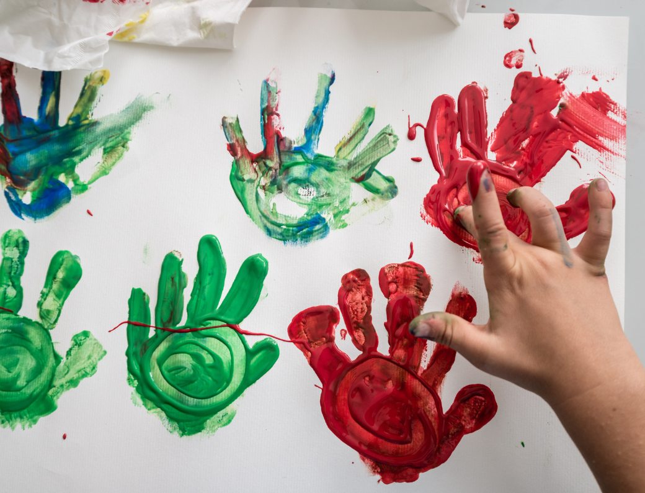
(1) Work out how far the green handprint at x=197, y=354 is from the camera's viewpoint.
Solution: It's 507mm away.
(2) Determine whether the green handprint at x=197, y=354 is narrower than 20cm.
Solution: yes
